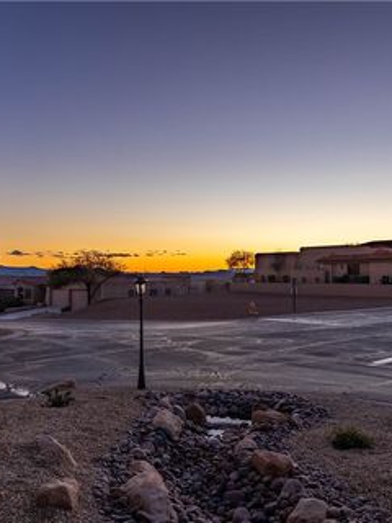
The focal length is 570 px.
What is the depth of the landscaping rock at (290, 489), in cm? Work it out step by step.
Opposite edges: (281, 489), (304, 489)
True span ≈ 32.4 cm
Span in pixels = 304 − 281 = 23 px
Depth = focal length × true span ÷ span in pixels = 570 × 32.4 ÷ 23 = 803.0 cm
